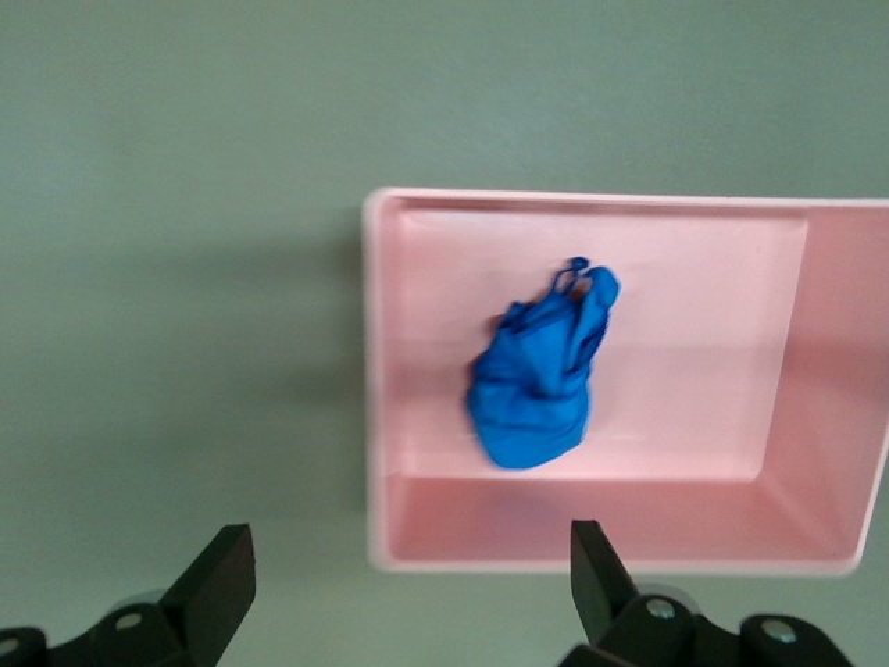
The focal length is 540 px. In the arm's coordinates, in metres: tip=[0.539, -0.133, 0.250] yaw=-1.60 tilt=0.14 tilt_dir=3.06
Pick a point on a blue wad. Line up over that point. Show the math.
Blue wad: at (529, 389)
Spot straight below the gripper: (432, 332)
Offset right in the image ≈ 0.070 m
Offset up in the image ≈ -0.036 m
Image right, in the arm's axes = (cos(yaw), sin(yaw)) = (cos(-1.60), sin(-1.60)) = (-0.029, -1.000)
Image up, in the arm's axes = (-sin(yaw), cos(yaw)) = (1.000, -0.029)
Move = offset right × image right + offset up × image up = 0.070 × (-0.029, -1.000) + (-0.036) × (1.000, -0.029) = (-0.038, -0.069) m
New position = tip + move = (0.539, -0.133) + (-0.038, -0.069) = (0.501, -0.202) m
Length of the move = √((-0.038)² + (-0.069)²) = 0.079 m
Lined up before moving (within 0.02 m)? 0.079 ≥ 0.02, so no
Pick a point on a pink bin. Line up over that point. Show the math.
Pink bin: at (729, 455)
Spot straight below the gripper: (432, 332)
Offset right in the image ≈ 0.240 m
Offset up in the image ≈ -0.106 m
Image right, in the arm's axes = (cos(yaw), sin(yaw)) = (cos(-1.60), sin(-1.60)) = (-0.029, -1.000)
Image up, in the arm's axes = (-sin(yaw), cos(yaw)) = (1.000, -0.029)
Move = offset right × image right + offset up × image up = 0.240 × (-0.029, -1.000) + (-0.106) × (1.000, -0.029) = (-0.113, -0.237) m
New position = tip + move = (0.539, -0.133) + (-0.113, -0.237) = (0.426, -0.370) m
Length of the move = √((-0.113)² + (-0.237)²) = 0.263 m
Lined up before moving (within 0.02 m)? 0.263 ≥ 0.02, so no
